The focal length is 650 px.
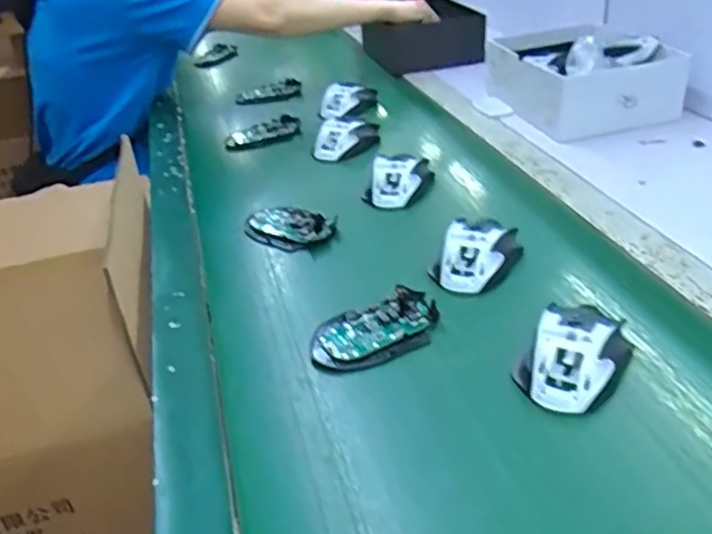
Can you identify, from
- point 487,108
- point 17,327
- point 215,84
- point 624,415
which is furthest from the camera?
point 215,84

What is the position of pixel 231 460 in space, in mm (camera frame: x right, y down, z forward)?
(-90, 140, 471)

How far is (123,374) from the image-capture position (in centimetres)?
64.7

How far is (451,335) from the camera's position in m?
0.554

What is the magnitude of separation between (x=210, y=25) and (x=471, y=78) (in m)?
0.442

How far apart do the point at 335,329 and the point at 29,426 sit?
1.049ft

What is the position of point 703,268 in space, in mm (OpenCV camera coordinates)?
(321, 2, 602)

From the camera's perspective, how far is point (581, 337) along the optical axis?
1.598 feet

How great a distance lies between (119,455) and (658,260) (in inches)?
22.05

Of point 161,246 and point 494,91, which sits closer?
point 161,246

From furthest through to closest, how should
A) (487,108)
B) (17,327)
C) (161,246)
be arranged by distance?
(487,108) > (161,246) > (17,327)

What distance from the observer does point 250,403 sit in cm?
51.7

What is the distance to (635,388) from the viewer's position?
1.571 feet

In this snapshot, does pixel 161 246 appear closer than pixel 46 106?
Yes

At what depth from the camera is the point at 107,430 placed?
0.640 metres

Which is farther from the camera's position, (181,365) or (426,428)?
(181,365)

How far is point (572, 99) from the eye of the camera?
860mm

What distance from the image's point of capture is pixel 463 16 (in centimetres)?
119.5

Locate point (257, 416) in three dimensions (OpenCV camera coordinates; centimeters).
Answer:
(-7.6, 11.5, 50.4)

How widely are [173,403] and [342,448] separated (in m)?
0.149

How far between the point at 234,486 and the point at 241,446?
36 millimetres

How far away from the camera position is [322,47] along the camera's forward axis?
1.498 metres

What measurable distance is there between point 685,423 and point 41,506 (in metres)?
0.599
